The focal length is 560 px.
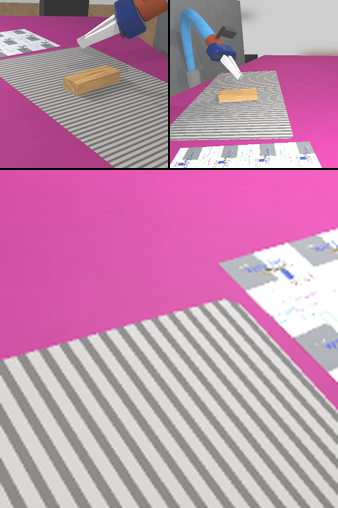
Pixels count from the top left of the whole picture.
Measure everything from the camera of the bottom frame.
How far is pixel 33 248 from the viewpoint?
36.8 cm

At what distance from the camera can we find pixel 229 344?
0.356 m

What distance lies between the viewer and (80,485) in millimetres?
258

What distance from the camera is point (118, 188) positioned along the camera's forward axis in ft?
1.467

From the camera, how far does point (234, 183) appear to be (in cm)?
50.6

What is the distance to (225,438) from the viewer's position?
302 mm

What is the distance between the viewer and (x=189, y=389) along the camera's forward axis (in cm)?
32.0
